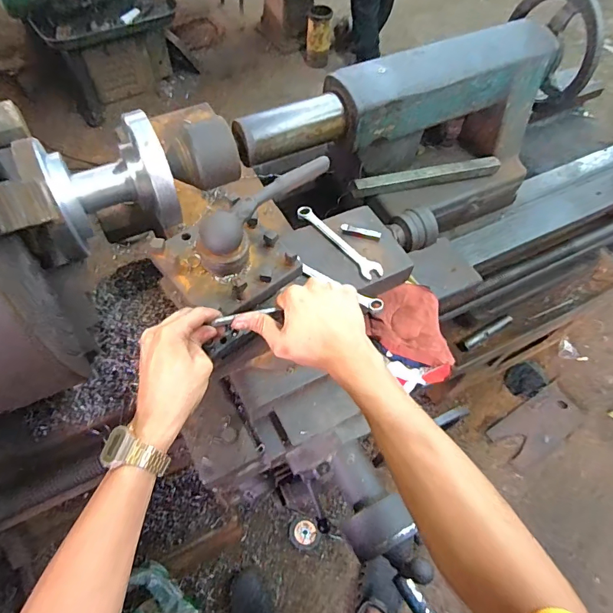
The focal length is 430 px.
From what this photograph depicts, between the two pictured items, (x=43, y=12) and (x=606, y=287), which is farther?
(x=43, y=12)

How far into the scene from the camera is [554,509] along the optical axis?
1.437 meters

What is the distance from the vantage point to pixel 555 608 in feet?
0.939

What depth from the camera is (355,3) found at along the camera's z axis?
7.758 ft

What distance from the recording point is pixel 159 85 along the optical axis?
7.793 ft

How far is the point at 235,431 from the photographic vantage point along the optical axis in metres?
0.640

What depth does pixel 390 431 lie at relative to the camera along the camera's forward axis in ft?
1.232

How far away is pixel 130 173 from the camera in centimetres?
60.8

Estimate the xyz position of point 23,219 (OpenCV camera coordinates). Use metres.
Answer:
(-0.305, -0.093, 0.457)

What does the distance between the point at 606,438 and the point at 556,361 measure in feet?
1.024

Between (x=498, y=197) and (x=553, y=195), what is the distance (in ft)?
0.493

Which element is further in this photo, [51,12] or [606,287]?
[51,12]

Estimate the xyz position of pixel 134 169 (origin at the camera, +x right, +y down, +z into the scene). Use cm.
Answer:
(-24.1, -19.0, 60.5)

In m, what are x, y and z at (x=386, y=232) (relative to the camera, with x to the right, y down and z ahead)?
(0.121, -0.111, 0.678)

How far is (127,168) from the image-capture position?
61.5 centimetres

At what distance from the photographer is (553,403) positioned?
1.599 metres

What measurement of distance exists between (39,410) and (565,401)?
5.473 feet

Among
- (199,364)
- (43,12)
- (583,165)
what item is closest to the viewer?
(199,364)

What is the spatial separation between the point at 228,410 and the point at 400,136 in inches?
21.97

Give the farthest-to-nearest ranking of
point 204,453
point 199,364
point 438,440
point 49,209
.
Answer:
point 204,453
point 49,209
point 199,364
point 438,440

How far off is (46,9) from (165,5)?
1.739ft

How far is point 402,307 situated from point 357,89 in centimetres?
35.3

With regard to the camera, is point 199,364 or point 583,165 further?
point 583,165
